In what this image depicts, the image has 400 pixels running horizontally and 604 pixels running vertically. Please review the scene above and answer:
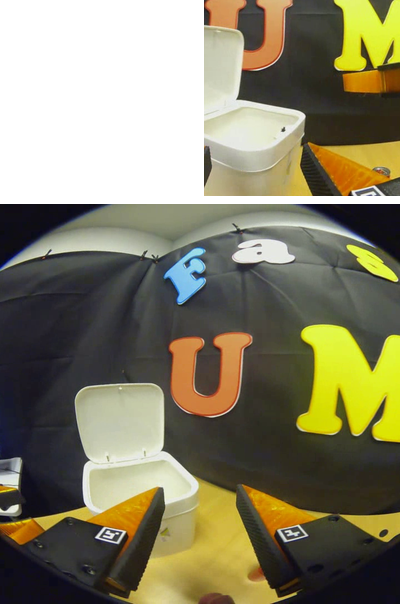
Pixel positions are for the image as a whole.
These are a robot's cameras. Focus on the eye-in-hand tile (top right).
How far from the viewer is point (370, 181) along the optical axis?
0.331 feet

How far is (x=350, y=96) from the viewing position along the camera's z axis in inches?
25.82

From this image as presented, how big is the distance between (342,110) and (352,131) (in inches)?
4.68

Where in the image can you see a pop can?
[381, 171]

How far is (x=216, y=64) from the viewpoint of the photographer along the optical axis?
0.340 meters

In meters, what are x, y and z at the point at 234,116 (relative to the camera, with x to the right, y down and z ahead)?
(-0.152, 0.051, 0.429)

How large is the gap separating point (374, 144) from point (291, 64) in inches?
19.64

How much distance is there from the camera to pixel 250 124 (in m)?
0.457

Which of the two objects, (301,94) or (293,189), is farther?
(301,94)

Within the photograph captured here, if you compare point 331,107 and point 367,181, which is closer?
point 367,181

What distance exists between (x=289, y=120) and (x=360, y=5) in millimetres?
496

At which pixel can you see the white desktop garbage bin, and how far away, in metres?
(249, 173), 0.239 metres

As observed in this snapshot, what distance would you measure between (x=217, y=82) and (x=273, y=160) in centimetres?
20.8

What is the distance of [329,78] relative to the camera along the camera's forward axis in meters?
0.639

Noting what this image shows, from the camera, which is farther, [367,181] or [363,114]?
[363,114]

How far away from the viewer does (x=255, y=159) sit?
23.4cm

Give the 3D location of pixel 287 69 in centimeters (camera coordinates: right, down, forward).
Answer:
(-4.7, -10.3, 62.9)

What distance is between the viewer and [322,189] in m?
0.105

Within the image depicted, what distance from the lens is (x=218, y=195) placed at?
11.43 inches
